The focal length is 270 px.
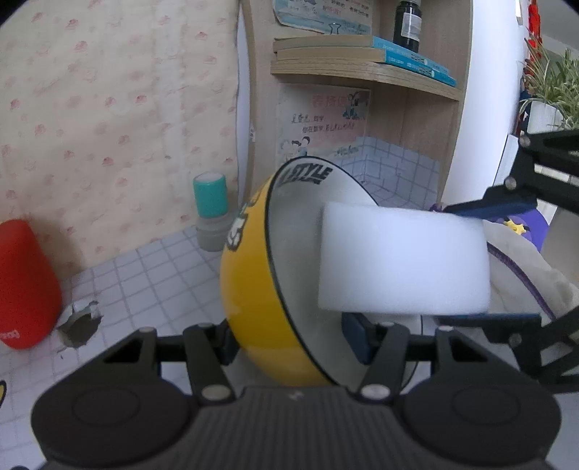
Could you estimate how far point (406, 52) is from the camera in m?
0.142

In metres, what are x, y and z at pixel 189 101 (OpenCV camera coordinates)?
(-0.090, -0.120, 0.186)

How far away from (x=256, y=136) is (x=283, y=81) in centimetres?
5.7

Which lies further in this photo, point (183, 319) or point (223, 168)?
point (223, 168)

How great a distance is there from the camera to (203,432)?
45 mm

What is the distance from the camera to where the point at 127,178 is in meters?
0.186

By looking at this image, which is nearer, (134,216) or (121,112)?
(121,112)

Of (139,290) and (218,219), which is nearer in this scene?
(139,290)

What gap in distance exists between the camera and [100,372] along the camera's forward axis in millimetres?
58

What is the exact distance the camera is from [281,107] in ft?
0.747

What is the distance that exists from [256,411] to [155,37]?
23.2cm

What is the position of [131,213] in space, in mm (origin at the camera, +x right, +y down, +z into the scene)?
(-146, -31, 203)

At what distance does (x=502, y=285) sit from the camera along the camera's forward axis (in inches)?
6.94

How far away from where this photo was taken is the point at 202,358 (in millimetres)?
75

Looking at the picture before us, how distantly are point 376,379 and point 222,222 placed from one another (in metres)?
0.183

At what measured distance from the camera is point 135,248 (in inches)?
8.64

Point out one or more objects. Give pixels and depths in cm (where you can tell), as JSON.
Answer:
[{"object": "bowl", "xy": [250, 289]}, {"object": "tiled table", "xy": [144, 267], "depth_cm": 20.1}]

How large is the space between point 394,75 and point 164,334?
0.217m
